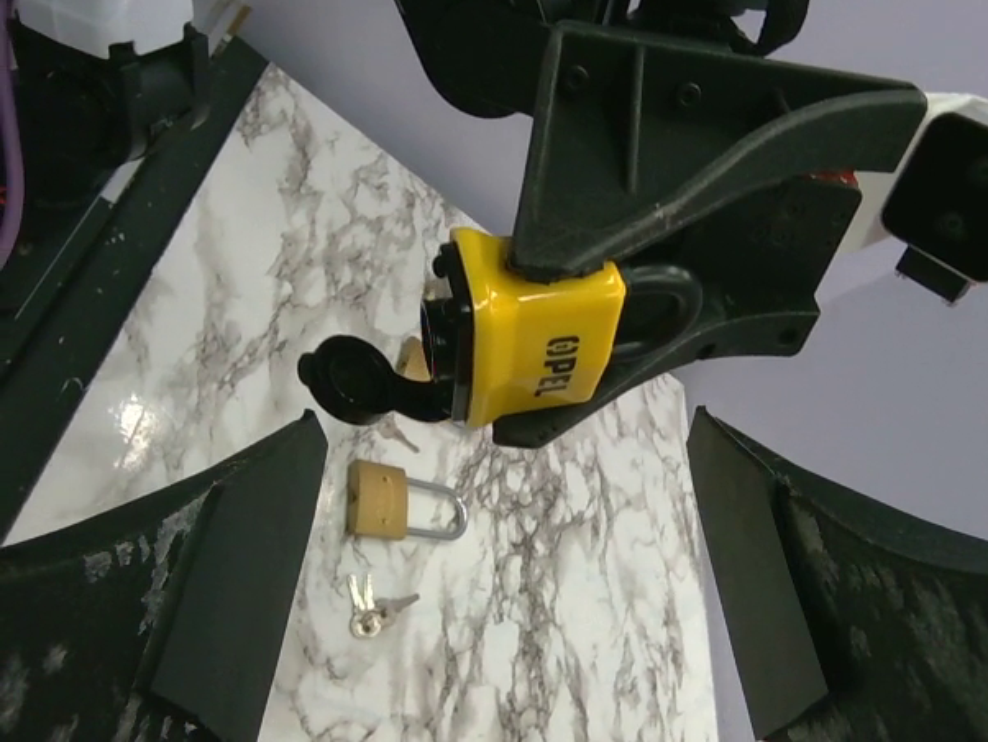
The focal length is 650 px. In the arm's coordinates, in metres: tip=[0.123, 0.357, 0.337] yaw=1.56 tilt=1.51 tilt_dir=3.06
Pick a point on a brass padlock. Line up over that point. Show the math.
Brass padlock: at (378, 486)
Spot straight below the gripper: (48, 635)
Error right in the image ~ 0.171 m
Error up in the image ~ 0.128 m
Image right, in the arm's axes = (cos(yaw), sin(yaw)) = (cos(1.56), sin(1.56)) = (0.011, 1.000)
Image up, in the arm's axes = (-sin(yaw), cos(yaw)) = (-1.000, 0.011)
Move = error right * image right + error up * image up = 0.171 * (0.011, 1.000) + 0.128 * (-1.000, 0.011) = (-0.126, 0.172) m
Target = tip + move = (0.123, 0.357) + (-0.126, 0.172) = (-0.003, 0.529) m
Length of the move = sqrt((-0.126)**2 + 0.172**2) = 0.213 m
Lined up before moving (within 0.02 m)? 0.213 >= 0.02, so no
